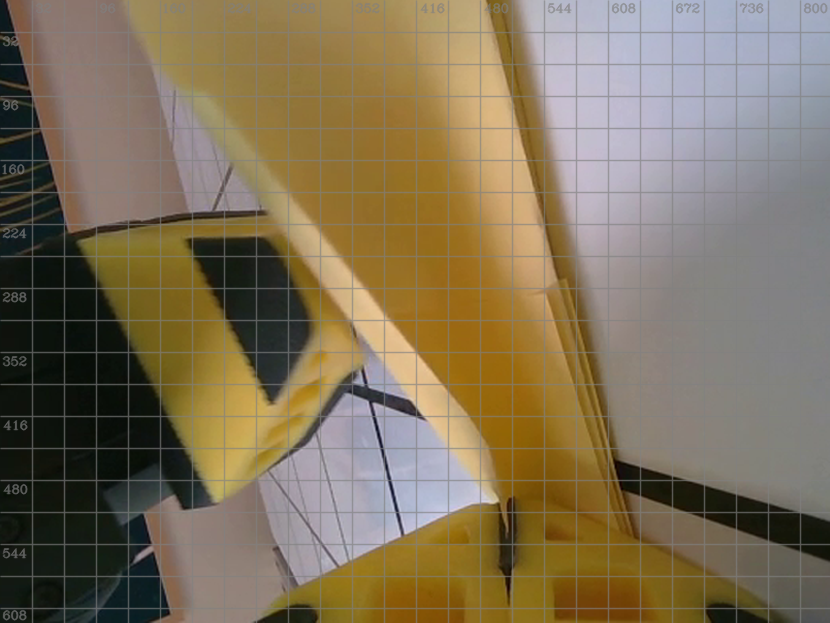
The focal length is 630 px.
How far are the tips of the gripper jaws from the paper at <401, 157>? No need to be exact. Approximately 6 cm.
